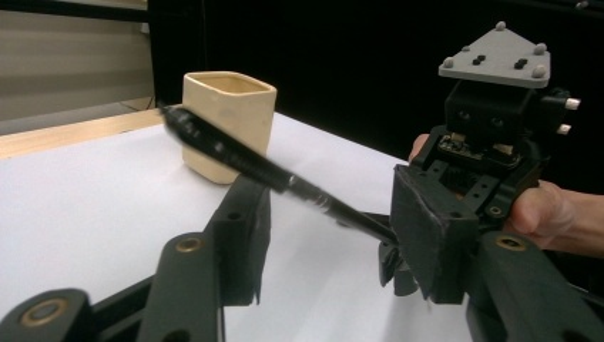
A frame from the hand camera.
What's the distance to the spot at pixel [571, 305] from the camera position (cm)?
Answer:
5.1 cm
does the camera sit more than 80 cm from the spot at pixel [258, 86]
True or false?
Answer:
false
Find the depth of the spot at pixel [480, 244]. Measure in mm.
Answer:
69 mm
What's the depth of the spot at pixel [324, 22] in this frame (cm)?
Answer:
96.1 cm
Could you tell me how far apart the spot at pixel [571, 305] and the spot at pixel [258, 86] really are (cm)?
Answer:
34.8 cm
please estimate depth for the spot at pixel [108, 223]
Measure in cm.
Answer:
26.8 cm
